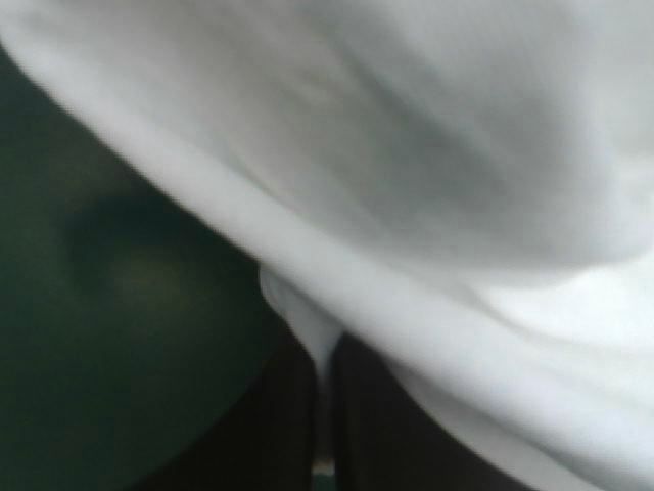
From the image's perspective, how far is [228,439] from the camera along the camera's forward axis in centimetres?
7.0

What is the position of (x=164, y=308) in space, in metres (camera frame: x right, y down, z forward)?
(-0.035, 0.019, 0.112)

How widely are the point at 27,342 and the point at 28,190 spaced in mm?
36

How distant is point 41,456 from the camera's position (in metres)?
0.12

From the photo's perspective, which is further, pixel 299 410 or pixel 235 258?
pixel 235 258

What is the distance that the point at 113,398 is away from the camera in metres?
0.12

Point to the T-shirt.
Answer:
(429,205)

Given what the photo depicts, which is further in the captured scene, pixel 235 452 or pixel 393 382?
pixel 393 382

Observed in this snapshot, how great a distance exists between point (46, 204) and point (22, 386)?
0.151ft

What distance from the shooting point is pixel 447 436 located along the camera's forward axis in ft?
0.23

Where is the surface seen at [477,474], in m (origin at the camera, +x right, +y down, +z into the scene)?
(0.019, 0.030, 0.061)

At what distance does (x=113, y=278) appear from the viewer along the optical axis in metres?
0.11

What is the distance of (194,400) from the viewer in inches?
4.76

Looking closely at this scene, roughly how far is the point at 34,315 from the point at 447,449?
0.09m

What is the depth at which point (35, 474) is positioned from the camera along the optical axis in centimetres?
12.5

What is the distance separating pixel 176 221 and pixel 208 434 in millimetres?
47

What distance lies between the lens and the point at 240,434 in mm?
71

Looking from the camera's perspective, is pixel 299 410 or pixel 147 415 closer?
pixel 299 410
